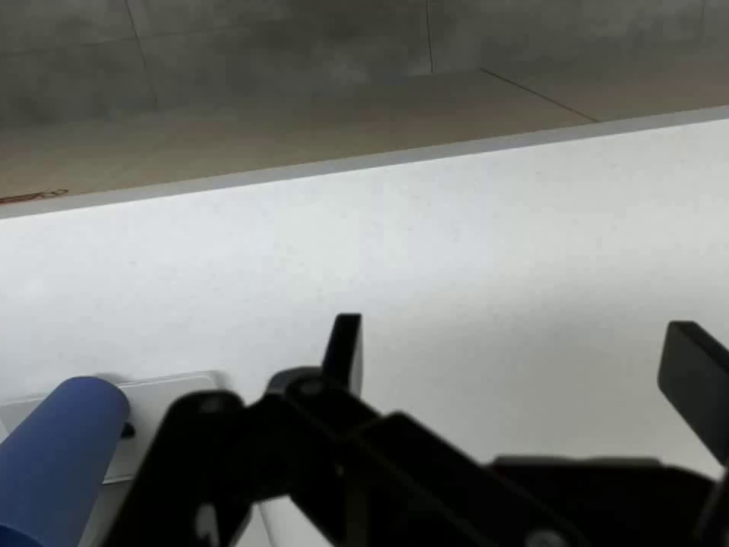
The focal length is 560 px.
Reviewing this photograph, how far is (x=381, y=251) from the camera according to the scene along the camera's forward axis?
0.442 m

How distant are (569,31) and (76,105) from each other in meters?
1.010

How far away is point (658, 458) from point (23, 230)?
0.595 meters

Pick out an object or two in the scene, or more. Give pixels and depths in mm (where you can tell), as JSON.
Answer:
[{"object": "cup", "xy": [43, 463], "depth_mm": 373}, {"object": "tray", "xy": [173, 390]}]

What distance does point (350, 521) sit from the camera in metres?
0.100

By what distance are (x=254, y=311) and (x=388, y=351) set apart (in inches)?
4.63

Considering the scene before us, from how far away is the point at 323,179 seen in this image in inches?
16.47

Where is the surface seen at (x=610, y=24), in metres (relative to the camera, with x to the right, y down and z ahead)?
(0.501, -0.506, 1.099)

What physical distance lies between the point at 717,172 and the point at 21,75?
124.4 centimetres

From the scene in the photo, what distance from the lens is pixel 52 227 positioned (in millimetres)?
434

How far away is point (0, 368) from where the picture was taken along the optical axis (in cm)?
48.5

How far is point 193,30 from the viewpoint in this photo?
112.1 cm

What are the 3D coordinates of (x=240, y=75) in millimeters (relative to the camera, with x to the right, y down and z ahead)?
(-248, -400, 1152)

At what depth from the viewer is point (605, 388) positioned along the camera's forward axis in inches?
19.59

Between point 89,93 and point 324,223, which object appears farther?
point 89,93

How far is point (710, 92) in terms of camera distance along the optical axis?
0.566m

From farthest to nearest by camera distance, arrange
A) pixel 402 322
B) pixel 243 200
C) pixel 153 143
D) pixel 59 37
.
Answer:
pixel 59 37
pixel 153 143
pixel 402 322
pixel 243 200
